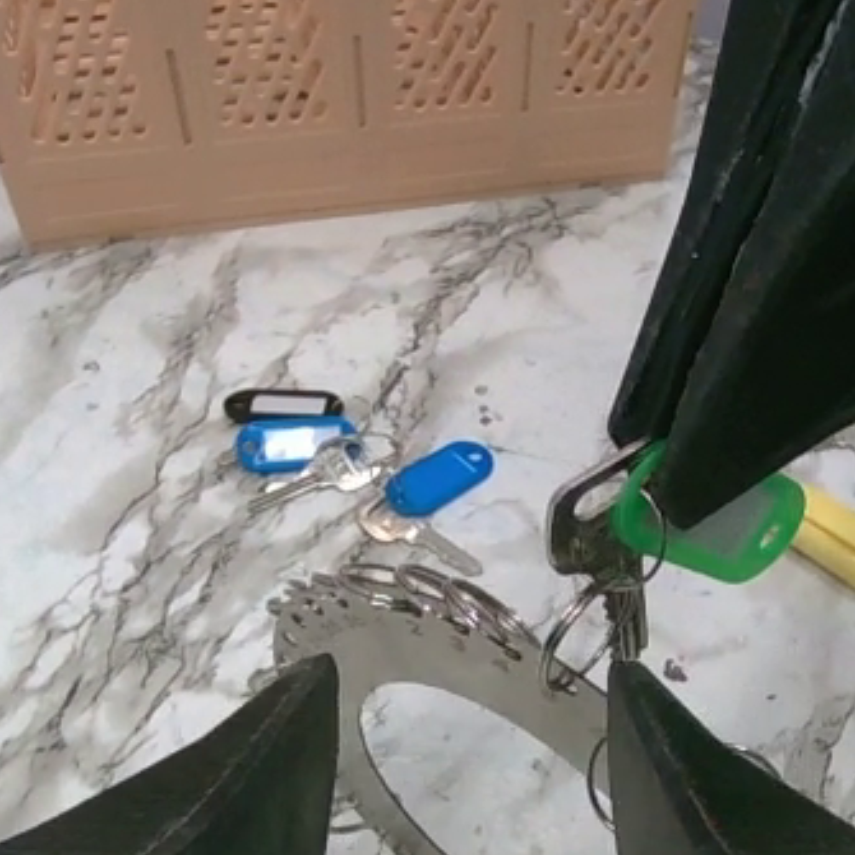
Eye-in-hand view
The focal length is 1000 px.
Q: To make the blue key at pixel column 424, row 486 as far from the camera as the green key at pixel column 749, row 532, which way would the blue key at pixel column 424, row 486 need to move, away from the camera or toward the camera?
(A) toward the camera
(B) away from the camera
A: A
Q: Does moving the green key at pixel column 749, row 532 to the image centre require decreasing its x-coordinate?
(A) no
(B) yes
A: B
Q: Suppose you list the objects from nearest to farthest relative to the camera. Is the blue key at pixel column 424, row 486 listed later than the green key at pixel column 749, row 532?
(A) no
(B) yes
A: B
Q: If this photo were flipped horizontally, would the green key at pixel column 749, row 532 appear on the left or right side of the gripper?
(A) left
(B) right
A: A
